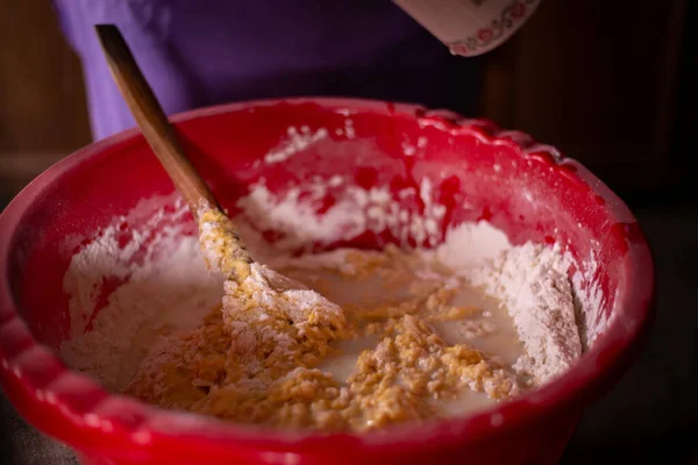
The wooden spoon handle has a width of 1.6 centimetres.
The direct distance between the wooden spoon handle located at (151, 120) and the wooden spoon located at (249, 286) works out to 11.9 centimetres.
